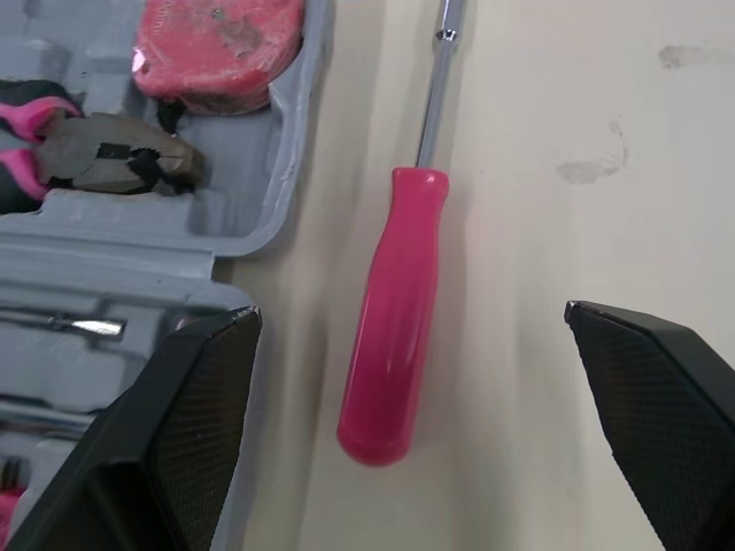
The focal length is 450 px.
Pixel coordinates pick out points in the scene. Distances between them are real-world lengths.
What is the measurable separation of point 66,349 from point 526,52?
18.3cm

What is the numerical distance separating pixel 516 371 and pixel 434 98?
0.10m

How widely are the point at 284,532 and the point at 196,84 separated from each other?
0.466ft

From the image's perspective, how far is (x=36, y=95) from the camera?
15.3 centimetres

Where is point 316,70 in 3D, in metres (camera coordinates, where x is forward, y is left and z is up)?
(0.145, 0.017, 0.067)

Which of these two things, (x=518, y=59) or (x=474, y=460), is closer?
(x=474, y=460)

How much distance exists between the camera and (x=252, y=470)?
0.437ft

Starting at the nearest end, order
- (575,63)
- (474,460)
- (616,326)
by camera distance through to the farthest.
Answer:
(616,326) < (474,460) < (575,63)

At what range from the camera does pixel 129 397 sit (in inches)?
2.48

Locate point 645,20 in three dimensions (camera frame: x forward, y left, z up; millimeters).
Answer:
(159, -98, 92)

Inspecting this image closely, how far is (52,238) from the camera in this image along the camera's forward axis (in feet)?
0.47

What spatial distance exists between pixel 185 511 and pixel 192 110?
136mm

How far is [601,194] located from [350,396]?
0.339 ft

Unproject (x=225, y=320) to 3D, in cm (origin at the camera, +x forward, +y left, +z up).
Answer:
(8.8, 2.8, -0.8)

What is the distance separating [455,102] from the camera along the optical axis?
159 millimetres

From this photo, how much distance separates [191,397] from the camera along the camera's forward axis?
6.7cm

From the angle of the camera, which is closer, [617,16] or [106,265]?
[106,265]

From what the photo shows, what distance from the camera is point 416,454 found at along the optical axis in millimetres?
135

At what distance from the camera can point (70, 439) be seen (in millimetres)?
130

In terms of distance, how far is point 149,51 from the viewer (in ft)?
0.50

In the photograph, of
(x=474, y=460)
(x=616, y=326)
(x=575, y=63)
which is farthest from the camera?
(x=575, y=63)

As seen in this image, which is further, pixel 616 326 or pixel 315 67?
pixel 315 67

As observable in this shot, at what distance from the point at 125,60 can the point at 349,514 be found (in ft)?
0.55
